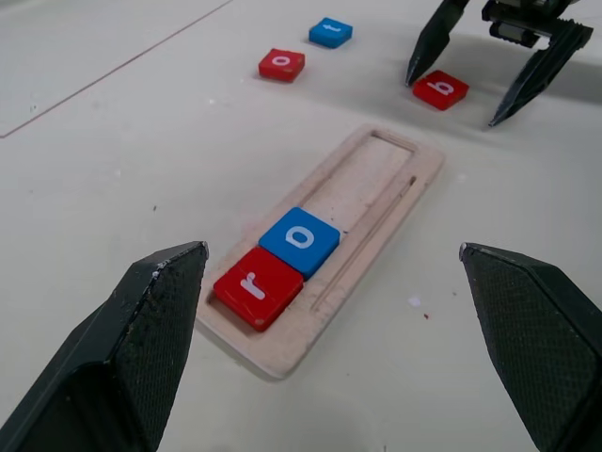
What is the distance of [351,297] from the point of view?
0.544 feet

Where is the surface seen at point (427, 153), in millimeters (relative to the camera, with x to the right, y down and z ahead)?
(78, -47, 225)

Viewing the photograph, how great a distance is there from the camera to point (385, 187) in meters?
0.206

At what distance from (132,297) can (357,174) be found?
0.165 meters

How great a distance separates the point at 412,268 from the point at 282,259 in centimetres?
6.2

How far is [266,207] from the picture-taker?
0.642ft

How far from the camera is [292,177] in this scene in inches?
8.29

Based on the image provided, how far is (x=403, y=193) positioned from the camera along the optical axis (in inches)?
8.01

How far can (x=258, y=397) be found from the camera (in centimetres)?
13.9

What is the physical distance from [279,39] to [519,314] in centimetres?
30.9

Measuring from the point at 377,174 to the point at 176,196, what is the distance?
0.370ft

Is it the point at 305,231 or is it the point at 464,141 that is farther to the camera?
the point at 464,141

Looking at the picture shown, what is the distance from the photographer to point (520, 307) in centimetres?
7.6

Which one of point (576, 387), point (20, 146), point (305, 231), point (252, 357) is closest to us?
point (576, 387)

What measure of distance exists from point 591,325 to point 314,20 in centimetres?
35.2

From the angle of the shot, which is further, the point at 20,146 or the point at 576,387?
the point at 20,146

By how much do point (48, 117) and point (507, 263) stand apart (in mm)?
281

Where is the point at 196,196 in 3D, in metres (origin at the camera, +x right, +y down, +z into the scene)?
(-0.056, -0.018, 0.198)

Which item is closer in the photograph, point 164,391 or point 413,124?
point 164,391

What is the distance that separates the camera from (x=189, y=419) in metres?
0.132

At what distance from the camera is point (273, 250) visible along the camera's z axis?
17.4 centimetres

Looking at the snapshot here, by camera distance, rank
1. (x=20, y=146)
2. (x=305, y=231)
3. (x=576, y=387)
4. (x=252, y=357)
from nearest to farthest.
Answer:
(x=576, y=387) < (x=252, y=357) < (x=305, y=231) < (x=20, y=146)

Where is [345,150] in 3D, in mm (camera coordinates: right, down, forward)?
(27, -48, 224)
